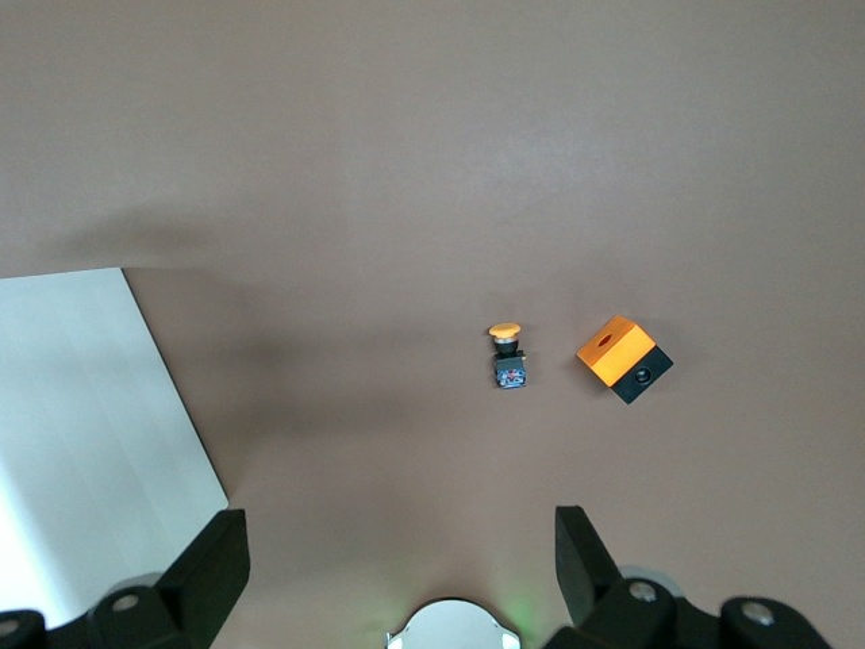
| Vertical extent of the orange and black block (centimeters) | 7.4 |
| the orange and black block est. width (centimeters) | 8.5 |
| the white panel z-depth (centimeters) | 52.4 |
